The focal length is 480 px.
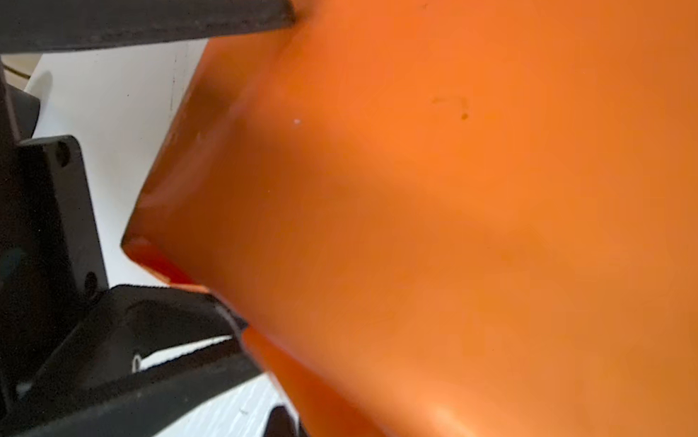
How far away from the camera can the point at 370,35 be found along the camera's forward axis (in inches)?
3.63

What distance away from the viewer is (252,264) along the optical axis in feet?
0.311

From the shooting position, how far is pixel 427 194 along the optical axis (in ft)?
0.243

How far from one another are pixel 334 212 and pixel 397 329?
2.4 cm

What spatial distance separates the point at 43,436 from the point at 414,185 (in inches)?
3.63

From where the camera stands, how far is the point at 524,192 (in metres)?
0.065

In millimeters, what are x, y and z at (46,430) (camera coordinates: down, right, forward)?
(42, -65, 100)

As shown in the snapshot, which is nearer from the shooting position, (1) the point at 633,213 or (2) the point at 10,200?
(1) the point at 633,213

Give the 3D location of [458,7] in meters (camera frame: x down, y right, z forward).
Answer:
(-0.034, 0.018, 0.080)

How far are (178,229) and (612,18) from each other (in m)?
0.093

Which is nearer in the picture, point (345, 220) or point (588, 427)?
point (588, 427)

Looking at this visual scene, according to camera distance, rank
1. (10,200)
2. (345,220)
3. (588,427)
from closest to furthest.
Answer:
(588,427)
(345,220)
(10,200)

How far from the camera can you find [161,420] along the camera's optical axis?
0.111m

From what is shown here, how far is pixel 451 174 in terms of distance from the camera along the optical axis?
7.2 centimetres

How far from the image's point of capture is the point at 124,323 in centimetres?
13.4

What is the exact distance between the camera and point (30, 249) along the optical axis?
127 millimetres

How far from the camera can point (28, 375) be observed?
0.120 m

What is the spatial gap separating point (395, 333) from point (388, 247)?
0.040 ft

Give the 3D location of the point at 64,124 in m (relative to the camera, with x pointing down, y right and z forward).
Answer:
(-0.078, -0.254, 0.391)

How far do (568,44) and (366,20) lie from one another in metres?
0.041

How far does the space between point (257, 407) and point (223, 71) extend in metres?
0.119

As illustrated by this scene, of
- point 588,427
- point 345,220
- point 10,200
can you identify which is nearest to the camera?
point 588,427

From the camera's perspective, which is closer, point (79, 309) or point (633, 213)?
point (633, 213)
